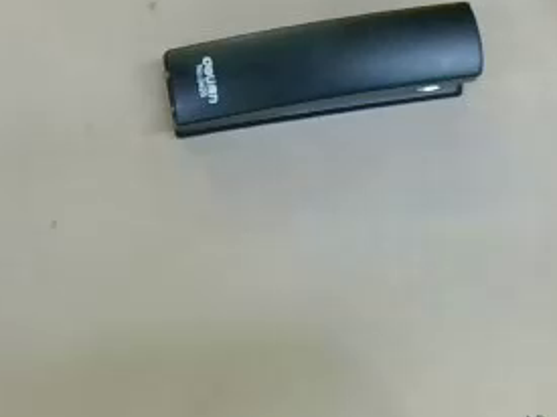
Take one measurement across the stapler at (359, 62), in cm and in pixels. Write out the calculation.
True size ≈ 11.2 cm
Endpoints: (169, 91), (481, 44)
Apparent size = sqrt((481 - 169)^2 + (91 - 44)^2) = 316 px
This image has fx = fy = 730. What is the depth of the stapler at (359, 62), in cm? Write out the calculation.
Depth = focal length * true size / apparent size = 730 * 11.2 / 316 = 25.9 cm
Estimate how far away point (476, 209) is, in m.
0.30
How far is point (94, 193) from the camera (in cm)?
29.0
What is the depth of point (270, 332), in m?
0.30
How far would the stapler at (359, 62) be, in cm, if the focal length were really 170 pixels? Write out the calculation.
Depth = focal length * true size / apparent size = 170 * 11.2 / 316 = 6.0 cm
